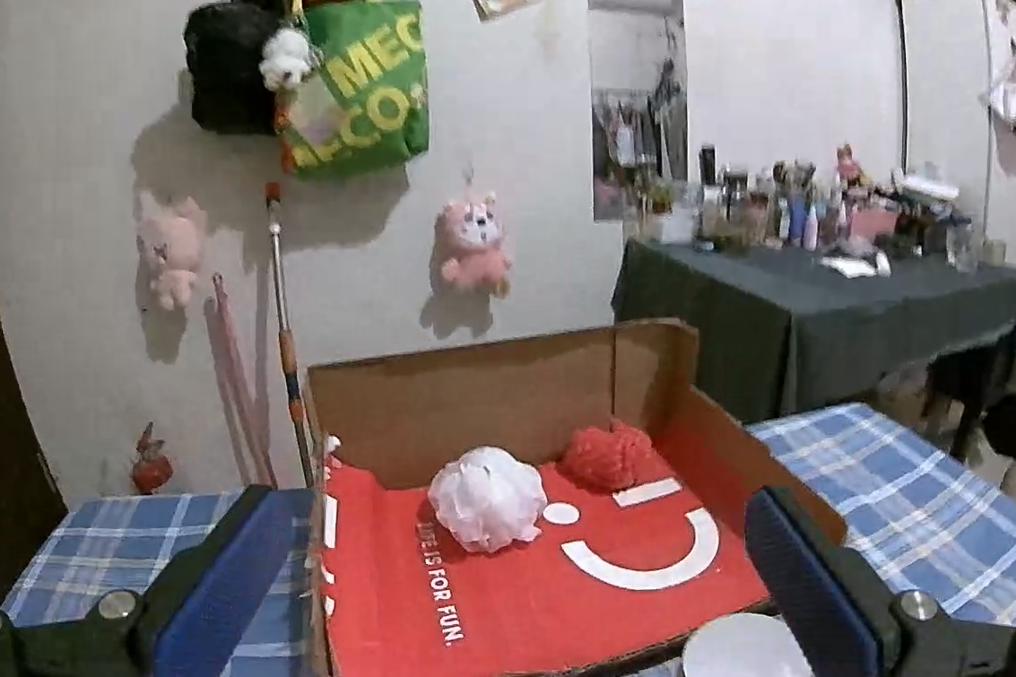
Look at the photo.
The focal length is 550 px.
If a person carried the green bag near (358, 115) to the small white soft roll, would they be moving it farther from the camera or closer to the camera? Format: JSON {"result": "closer"}
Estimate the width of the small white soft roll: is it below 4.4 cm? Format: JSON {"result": false}
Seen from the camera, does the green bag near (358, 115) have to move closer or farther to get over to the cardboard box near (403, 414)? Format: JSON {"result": "closer"}
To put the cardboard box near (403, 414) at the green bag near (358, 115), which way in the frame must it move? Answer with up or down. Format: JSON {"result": "up"}
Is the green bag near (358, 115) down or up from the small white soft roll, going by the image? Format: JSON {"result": "up"}
